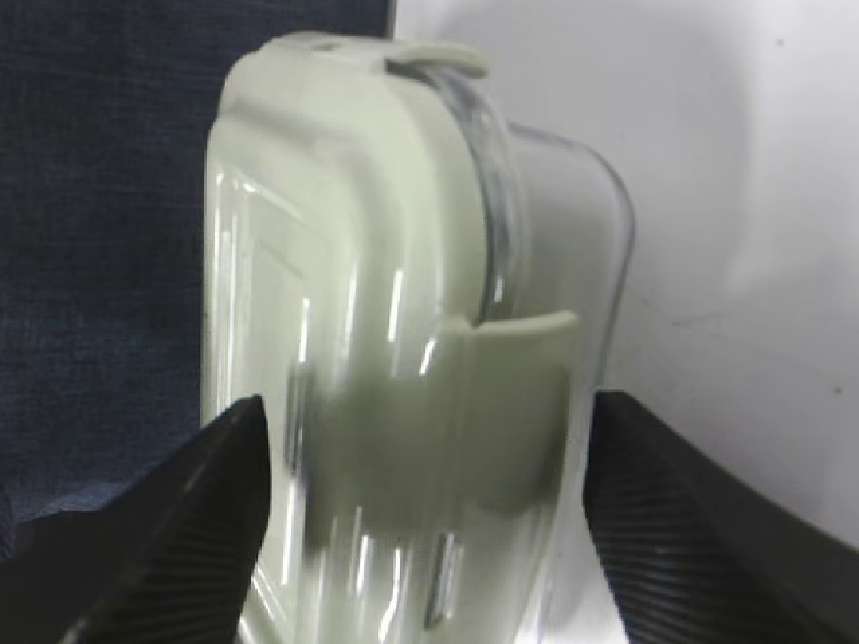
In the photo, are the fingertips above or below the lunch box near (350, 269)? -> below
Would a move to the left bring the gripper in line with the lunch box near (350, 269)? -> yes
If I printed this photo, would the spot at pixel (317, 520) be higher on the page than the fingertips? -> no
